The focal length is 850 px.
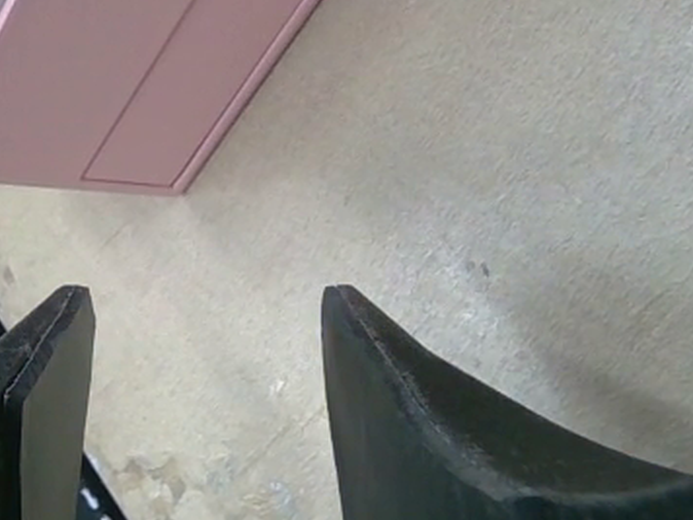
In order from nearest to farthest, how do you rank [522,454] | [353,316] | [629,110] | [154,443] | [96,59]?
[522,454] → [353,316] → [629,110] → [96,59] → [154,443]

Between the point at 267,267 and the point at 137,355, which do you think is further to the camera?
the point at 137,355

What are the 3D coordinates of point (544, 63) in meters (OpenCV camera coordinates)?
(0.038, -0.039, 0.174)

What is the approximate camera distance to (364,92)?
0.202 m

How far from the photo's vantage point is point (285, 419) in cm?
21.7

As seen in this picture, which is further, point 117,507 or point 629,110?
point 117,507

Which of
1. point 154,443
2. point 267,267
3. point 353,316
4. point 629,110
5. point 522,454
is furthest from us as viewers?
point 154,443

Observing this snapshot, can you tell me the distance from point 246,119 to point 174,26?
4.4cm

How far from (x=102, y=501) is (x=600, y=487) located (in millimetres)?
232

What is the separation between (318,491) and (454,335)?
55 millimetres

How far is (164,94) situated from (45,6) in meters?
0.045

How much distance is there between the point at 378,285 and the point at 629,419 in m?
0.061

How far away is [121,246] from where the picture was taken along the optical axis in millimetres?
265

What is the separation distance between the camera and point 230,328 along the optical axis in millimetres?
231

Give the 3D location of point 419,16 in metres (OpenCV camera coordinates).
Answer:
(0.016, -0.055, 0.193)

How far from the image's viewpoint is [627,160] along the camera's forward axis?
0.164 meters

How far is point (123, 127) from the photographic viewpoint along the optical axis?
0.679 feet

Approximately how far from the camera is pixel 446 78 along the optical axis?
18.8cm

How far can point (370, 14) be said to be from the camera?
201 mm

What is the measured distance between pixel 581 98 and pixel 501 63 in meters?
0.019

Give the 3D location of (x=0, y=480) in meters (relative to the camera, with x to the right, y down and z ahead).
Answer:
(-0.034, 0.022, 0.081)

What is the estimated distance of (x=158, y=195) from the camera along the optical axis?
23.9cm

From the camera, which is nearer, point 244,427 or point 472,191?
point 472,191
